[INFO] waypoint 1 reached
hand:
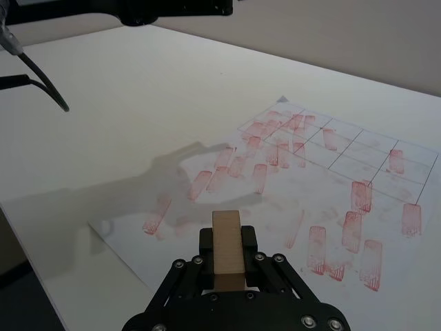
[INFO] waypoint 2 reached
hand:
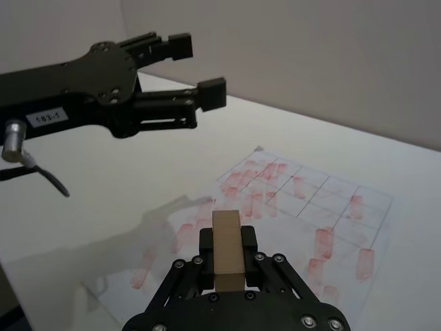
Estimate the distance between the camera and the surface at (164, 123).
173mm
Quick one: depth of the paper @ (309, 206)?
318mm
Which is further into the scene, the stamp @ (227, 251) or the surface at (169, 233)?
The surface at (169, 233)
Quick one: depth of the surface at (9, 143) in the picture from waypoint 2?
142mm
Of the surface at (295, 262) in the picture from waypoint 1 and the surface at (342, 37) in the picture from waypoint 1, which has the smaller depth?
The surface at (295, 262) in the picture from waypoint 1
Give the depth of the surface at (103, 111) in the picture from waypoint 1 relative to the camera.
373mm
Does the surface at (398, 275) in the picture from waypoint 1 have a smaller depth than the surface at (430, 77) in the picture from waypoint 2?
Yes
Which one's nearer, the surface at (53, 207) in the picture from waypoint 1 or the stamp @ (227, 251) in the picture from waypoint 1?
The stamp @ (227, 251) in the picture from waypoint 1
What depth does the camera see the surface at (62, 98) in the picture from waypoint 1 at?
391mm
